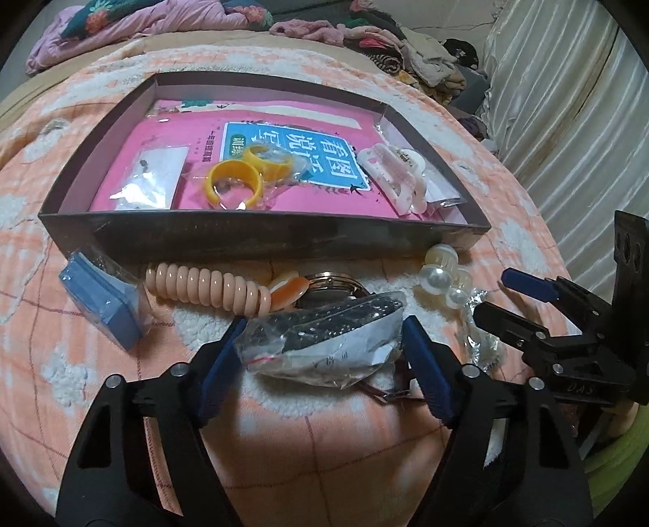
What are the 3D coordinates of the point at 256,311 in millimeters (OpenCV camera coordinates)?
(-31, 25, 111)

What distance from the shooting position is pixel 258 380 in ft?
0.34

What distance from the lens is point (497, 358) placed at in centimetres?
13.5

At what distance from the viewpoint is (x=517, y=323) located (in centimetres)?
10.9

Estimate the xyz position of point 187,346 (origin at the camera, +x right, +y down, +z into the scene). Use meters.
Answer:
(-0.063, 0.041, 0.099)

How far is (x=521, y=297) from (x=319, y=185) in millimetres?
229

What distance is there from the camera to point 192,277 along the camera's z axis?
102mm

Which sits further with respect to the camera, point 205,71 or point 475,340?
point 205,71

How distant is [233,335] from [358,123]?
0.30m

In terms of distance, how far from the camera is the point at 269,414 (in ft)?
0.31

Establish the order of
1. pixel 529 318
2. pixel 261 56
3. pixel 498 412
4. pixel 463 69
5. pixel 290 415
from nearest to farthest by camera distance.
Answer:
pixel 498 412 < pixel 290 415 < pixel 529 318 < pixel 261 56 < pixel 463 69

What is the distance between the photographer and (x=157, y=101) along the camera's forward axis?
0.19 m

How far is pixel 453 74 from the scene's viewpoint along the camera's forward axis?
1.24 meters

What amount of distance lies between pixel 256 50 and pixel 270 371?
2.387 ft

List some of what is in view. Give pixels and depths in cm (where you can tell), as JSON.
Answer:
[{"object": "coiled peach hair tie", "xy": [207, 286]}, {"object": "watch", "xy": [337, 284], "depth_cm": 12.7}]

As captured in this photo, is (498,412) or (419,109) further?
(419,109)

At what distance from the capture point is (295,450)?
0.290ft
